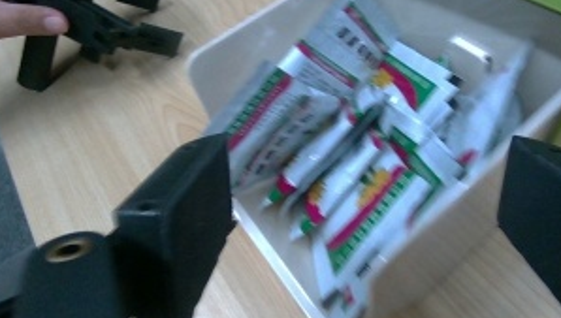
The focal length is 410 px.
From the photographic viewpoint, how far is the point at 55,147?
14.04 inches

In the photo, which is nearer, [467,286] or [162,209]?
[162,209]

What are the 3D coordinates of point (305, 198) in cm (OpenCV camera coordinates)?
(1.4, 2.0, 21.2)

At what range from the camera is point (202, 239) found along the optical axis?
0.085 metres

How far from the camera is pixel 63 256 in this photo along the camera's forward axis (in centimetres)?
6.8

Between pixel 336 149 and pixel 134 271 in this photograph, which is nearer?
pixel 134 271

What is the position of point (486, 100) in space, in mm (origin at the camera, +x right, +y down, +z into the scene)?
(92, -26, 174)

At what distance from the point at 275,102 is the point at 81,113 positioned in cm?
24.0

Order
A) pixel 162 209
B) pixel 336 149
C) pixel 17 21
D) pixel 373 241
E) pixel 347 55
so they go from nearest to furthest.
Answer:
pixel 162 209 → pixel 373 241 → pixel 336 149 → pixel 347 55 → pixel 17 21

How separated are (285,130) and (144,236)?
0.148 metres

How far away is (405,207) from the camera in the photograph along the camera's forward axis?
16.0 cm

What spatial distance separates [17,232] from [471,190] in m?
1.303

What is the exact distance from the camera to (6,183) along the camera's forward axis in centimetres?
129.2

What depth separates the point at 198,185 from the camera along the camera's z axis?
0.083m

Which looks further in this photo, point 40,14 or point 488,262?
point 40,14

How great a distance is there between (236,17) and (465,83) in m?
0.258

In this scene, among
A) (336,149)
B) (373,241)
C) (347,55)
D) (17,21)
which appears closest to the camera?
(373,241)

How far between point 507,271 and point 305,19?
0.176 meters

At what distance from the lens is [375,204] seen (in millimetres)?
175

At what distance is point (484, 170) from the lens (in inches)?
5.06

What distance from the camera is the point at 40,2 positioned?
0.331 m

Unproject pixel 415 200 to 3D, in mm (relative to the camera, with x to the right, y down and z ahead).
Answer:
(54, 17, 159)
